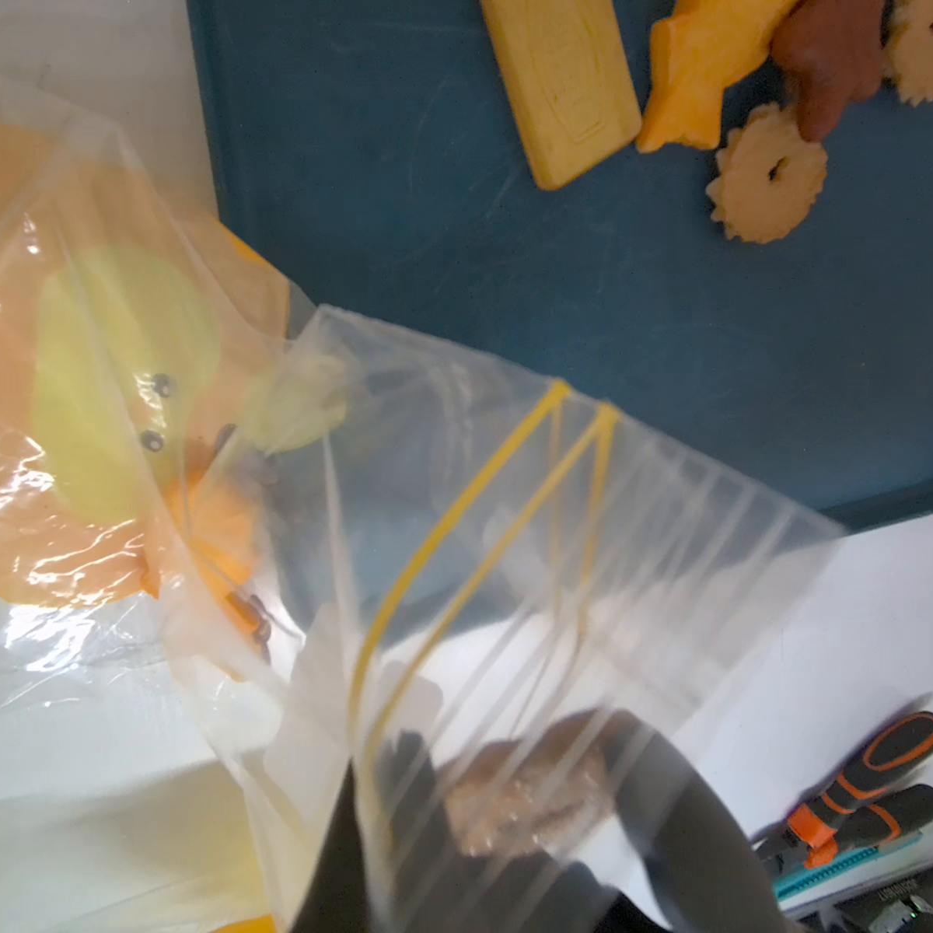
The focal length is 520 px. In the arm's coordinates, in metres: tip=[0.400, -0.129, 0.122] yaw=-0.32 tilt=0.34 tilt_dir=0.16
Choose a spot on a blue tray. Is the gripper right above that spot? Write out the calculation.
Blue tray: at (847, 358)
Spot straight below the gripper: (307, 527)
Offset right in the picture ≈ 0.233 m
Offset up in the picture ≈ 0.049 m
Picture right, in the arm's axes = (cos(yaw), sin(yaw)) = (cos(-0.32), sin(-0.32)) = (0.949, -0.315)
Picture up, in the arm's axes = (-sin(yaw), cos(yaw)) = (0.315, 0.949)
Move = offset right × picture right + offset up × picture up = 0.233 × (0.949, -0.315) + 0.049 × (0.315, 0.949) = (0.237, -0.027) m
Goal = tip + move = (0.400, -0.129) + (0.237, -0.027) = (0.637, -0.156) m
Distance to move = √(0.237² + (-0.027)²) = 0.239 m
Lined up (within 0.02 m)? 0.239 ≥ 0.02, so no
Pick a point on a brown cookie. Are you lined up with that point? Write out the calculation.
Brown cookie: at (826, 40)
Spot straight below the gripper: (307, 527)
Offset right in the picture ≈ 0.165 m
Offset up in the picture ≈ 0.145 m
Picture right, in the arm's axes = (cos(yaw), sin(yaw)) = (cos(-0.32), sin(-0.32)) = (0.949, -0.315)
Picture up, in the arm's axes = (-sin(yaw), cos(yaw)) = (0.315, 0.949)
Move = offset right × picture right + offset up × picture up = 0.165 × (0.949, -0.315) + 0.145 × (0.315, 0.949) = (0.202, 0.086) m
Goal = tip + move = (0.400, -0.129) + (0.202, 0.086) = (0.602, -0.043) m
Distance to move = √(0.202² + 0.086²) = 0.220 m
Lined up (within 0.02 m)? 0.220 ≥ 0.02, so no
